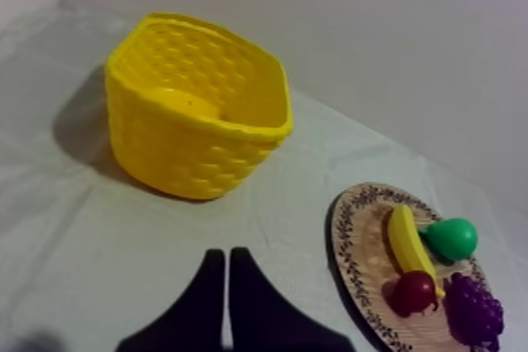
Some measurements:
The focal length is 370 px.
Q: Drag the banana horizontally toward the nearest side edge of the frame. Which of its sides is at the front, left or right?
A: Right.
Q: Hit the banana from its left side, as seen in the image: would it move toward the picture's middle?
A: No.
